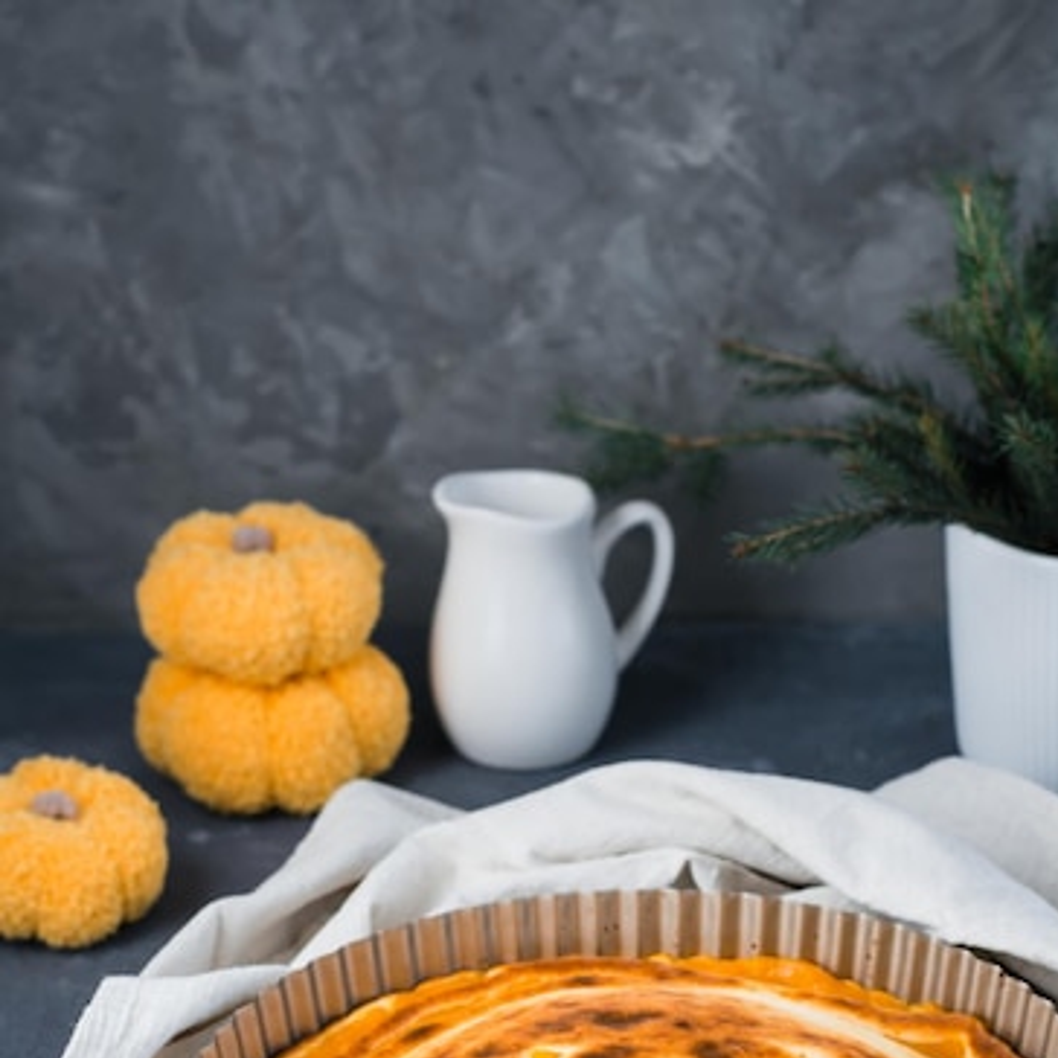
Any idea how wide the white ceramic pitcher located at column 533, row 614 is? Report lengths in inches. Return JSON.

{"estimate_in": 3.3}

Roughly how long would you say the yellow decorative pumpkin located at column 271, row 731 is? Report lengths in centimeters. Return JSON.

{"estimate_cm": 10.2}

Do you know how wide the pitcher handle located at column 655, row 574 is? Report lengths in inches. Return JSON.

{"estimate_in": 1.1}

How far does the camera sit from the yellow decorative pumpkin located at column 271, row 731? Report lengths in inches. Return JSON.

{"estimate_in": 57.3}

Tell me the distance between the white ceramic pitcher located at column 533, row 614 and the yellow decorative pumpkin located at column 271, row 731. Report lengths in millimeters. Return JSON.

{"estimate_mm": 112}

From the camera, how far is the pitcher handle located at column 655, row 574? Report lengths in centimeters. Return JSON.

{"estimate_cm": 154.7}

